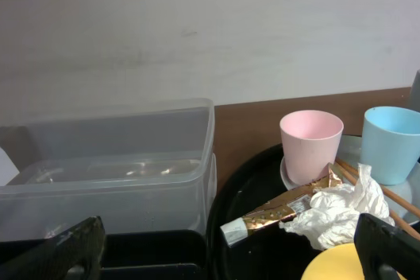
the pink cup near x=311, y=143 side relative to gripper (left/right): right
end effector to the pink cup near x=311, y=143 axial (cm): 20
